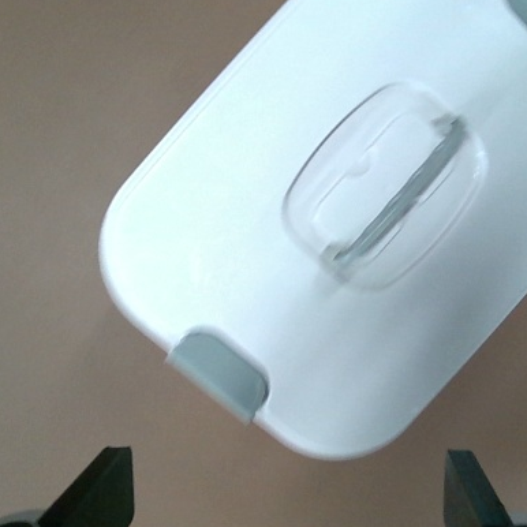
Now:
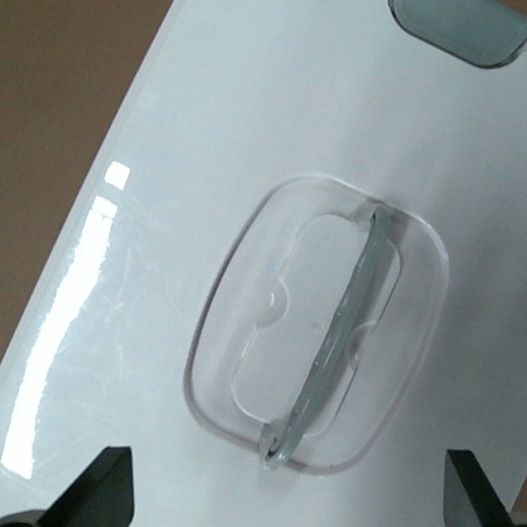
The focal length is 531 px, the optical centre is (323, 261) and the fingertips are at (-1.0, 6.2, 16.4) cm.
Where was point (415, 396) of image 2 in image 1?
[435, 258]
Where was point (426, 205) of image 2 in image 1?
[485, 130]
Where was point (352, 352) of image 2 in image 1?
[403, 214]
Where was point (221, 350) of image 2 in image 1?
[315, 184]
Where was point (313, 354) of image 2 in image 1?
[383, 203]
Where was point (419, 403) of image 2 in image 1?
[436, 264]
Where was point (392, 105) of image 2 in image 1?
[485, 55]
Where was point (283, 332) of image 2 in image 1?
[362, 184]
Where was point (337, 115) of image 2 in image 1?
[448, 48]
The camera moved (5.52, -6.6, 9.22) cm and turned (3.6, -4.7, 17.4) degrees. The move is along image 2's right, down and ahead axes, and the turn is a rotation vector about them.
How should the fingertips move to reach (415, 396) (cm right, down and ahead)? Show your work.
Same point in image 1: (435, 258)
Lens distortion: small
Corrected for the turn = (435, 258) rotated by (-3.6, 4.7, -17.4) degrees = (480, 250)
Parallax in y = 250 - 396 = -146 px
Pixels from centre = 250 - 261 = -11 px
Depth = (focal length * move down - pixels from centre * move ahead) / parallax = (531 * (-6.6) - (-11) * 9.22) / (-146) = (-3504.6 - (-101.42)) / (-146) = -3403.18 / (-146) = 23.3 cm
Right of the camera = (x - centre x) * depth / focal length = (415 - 323) * 23.3 / 531 = 4.0 cm
Down from the camera = (y - centre y) * depth / focal length = (396 - 261) * 23.3 / 531 = 5.9 cm
From the fingertips = (right, down, depth) - fingertips = (4.0, 5.9, 23.3) - (-1.0, 6.2, 16.4) = (5.0, -0.3, 6.9) cm
Between the fingers? no
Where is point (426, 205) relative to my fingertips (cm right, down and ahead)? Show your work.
Same point in image 1: (485, 130)
Lens distortion: small
Corrected for the turn = (485, 130) rotated by (-3.6, 4.7, -17.4) degrees = (488, 112)
Parallax in y = 112 - 205 = -93 px
Pixels from centre = 112 - 261 = -149 px
Depth = (focal length * move down - pixels from centre * move ahead) / parallax = (531 * (-6.6) - (-149) * 9.22) / (-93) = (-3504.6 - (-1373.78)) / (-93) = -2130.82 / (-93) = 22.9 cm
Right of the camera = (x - centre x) * depth / focal length = (426 - 323) * 22.9 / 531 = 4.4 cm
Down from the camera = (y - centre y) * depth / focal length = (205 - 261) * 22.9 / 531 = -2.4 cm
From the fingertips = (right, down, depth) - fingertips = (4.4, -2.4, 22.9) - (-1.0, 6.2, 16.4) = (5.4, -8.6, 6.5) cm
Between the fingers? no
